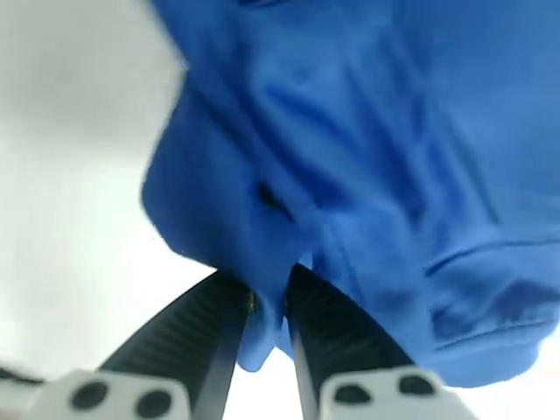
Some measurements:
Question: Where along the depth axis is pixel (495,282), counting from the camera (centimeters)? Number only.
Answer: 16.2

Question: Would pixel (297,31) be farther from the viewpoint than pixel (54,112)? Return a boolean.
Answer: False

Question: What is the distance between the camera and pixel (85,327) (centimeters)? Number only.
Answer: 19.5

Question: Give me the depth of pixel (471,175). Use centimeters. Number only.
Answer: 14.3

Question: Along the viewing direction, how far away is pixel (14,154) (centimeters)? Number only.
Answer: 15.6

Question: I'd like the distance from the camera to pixel (147,132). Use centimeters. Number only.
Answer: 15.0

